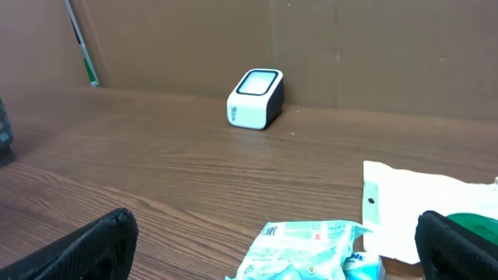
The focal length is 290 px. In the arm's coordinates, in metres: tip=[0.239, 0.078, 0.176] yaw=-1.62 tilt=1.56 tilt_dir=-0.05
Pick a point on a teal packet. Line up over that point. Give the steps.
Teal packet: at (307, 249)
Where the gripper would land: below the picture
Offset right in the picture: about 0.014 m
Offset up in the picture: about 0.114 m
Picture right, in the arm's axes = (cos(yaw), sin(yaw)) = (cos(-1.62), sin(-1.62)) = (-0.049, -0.999)
Picture up, in the arm's axes = (-sin(yaw), cos(yaw)) = (0.999, -0.049)
Move = offset right * picture right + offset up * picture up = 0.014 * (-0.049, -0.999) + 0.114 * (0.999, -0.049) = (0.113, -0.020) m
New position = tip + move = (0.239, 0.078) + (0.113, -0.020) = (0.352, 0.058) m
Distance to move = sqrt(0.113^2 + (-0.020)^2) = 0.115 m
Lined up already (within 0.02 m)? 0.115 >= 0.02, so no
